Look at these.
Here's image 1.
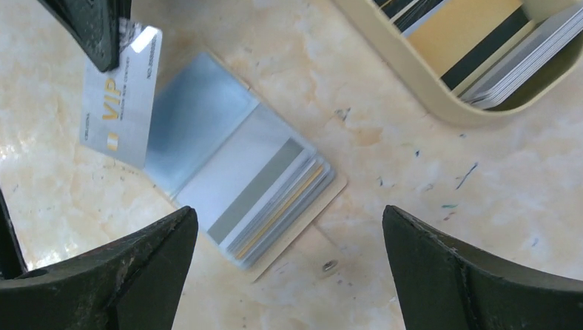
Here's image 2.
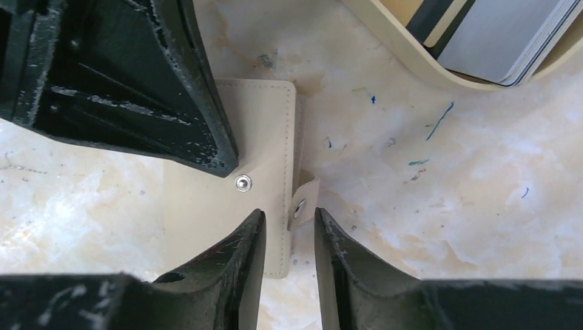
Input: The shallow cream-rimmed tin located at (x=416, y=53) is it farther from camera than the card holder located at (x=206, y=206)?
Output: No
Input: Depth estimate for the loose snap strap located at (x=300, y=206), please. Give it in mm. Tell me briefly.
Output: Close to 171 millimeters.
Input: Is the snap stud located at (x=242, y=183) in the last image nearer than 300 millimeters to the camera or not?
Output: Yes
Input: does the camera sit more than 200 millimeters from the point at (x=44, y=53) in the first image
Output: Yes
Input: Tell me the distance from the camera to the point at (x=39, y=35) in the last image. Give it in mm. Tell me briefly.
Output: Maybe 88 millimeters.
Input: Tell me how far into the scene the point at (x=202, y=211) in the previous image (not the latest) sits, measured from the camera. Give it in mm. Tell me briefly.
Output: Somewhere near 219 millimeters.
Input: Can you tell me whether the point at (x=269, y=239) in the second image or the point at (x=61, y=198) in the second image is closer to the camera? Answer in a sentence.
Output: I'd say the point at (x=269, y=239) in the second image.
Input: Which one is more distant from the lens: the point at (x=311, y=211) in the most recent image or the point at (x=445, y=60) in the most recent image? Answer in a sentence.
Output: The point at (x=311, y=211) in the most recent image is farther.
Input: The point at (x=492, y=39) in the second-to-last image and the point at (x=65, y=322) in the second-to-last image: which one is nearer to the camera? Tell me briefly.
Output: Going with the point at (x=65, y=322) in the second-to-last image.
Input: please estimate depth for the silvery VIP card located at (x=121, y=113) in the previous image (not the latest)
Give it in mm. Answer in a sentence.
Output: That's 199 millimeters.
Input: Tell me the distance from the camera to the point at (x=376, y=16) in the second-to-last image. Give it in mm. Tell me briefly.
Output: 213 millimeters, roughly.
